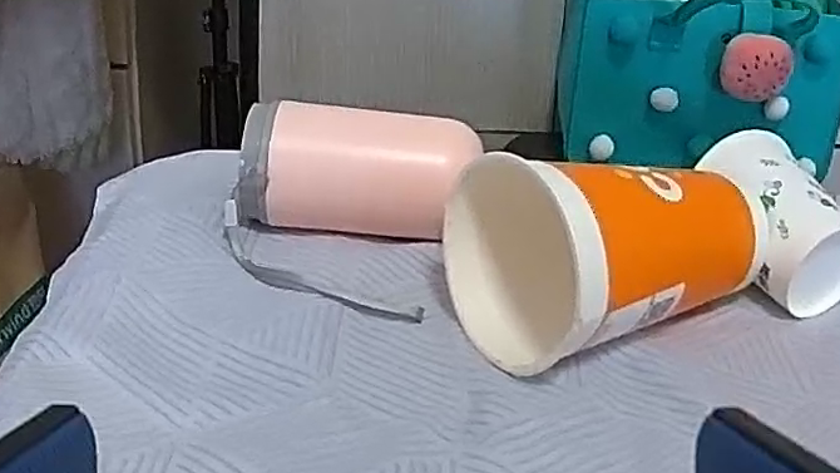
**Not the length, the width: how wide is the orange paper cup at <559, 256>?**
2.9 inches

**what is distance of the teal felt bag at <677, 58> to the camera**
34.8 inches

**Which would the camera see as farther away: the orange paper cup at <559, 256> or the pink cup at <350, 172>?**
the pink cup

